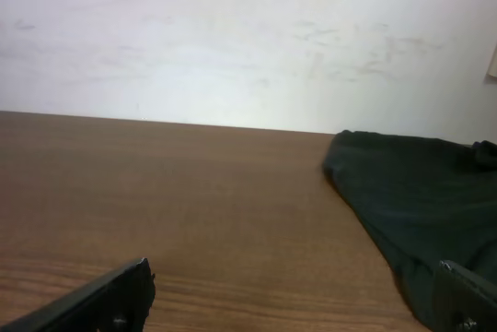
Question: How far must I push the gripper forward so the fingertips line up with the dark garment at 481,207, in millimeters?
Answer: 261 millimeters from the fingertips.

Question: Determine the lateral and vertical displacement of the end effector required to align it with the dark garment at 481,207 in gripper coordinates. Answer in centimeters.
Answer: Shift 24.8 centimeters right and 14.1 centimeters down.

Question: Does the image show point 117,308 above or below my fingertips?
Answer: Point 117,308 appears below the fingertips in the image.

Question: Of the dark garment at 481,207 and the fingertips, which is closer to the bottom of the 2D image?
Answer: The fingertips are nearer the bottom of the 2D image than the dark garment at 481,207.

